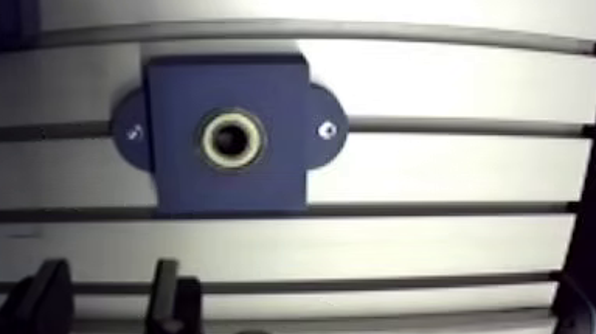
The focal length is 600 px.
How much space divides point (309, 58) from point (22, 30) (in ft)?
0.46

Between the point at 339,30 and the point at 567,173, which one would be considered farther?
the point at 567,173

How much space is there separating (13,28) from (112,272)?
0.15m

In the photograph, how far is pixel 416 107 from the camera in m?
0.31

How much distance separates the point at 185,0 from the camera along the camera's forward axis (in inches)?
10.96

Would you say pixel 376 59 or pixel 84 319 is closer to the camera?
pixel 376 59

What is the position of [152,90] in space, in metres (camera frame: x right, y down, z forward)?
(-0.067, -0.036, 0.269)

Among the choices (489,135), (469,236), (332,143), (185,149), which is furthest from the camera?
(469,236)

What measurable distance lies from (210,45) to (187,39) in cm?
1.2

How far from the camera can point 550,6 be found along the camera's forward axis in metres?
0.30

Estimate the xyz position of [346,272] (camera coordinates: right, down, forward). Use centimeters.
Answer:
(2.9, 6.2, 34.7)

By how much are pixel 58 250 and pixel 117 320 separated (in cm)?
5.8

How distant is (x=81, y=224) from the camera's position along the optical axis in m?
0.32

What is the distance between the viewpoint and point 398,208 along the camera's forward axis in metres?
0.34

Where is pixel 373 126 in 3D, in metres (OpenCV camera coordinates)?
(0.041, -0.022, 0.320)

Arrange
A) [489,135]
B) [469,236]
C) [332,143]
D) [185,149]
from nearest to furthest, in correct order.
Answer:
[185,149] → [332,143] → [489,135] → [469,236]

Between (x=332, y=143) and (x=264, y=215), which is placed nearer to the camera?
(x=332, y=143)

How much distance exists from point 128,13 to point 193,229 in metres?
0.12

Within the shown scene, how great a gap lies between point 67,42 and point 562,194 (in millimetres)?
297

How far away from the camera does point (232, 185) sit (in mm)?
291

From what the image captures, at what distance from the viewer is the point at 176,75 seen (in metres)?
0.27

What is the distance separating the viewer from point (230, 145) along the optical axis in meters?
0.28

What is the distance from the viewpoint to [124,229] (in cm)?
32.2
